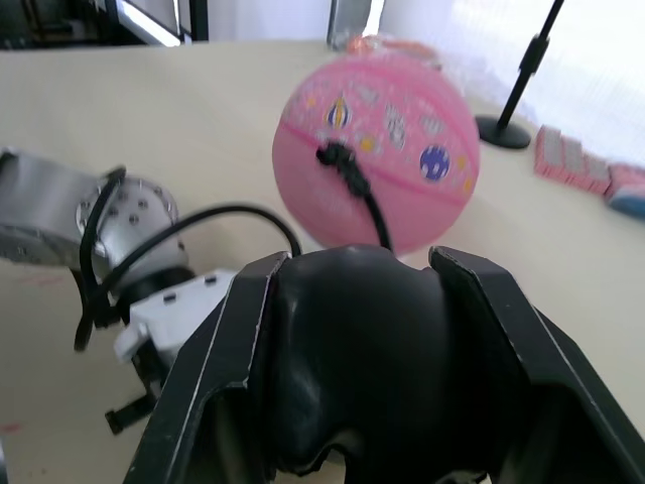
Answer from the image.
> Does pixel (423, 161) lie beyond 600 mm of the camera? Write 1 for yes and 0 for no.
0
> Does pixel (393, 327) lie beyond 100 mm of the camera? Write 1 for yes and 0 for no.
0
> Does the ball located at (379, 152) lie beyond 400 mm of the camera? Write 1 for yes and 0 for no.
0
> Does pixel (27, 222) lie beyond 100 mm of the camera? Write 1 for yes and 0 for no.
1
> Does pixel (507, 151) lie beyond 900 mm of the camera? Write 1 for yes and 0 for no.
0
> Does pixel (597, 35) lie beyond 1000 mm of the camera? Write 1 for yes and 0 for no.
0
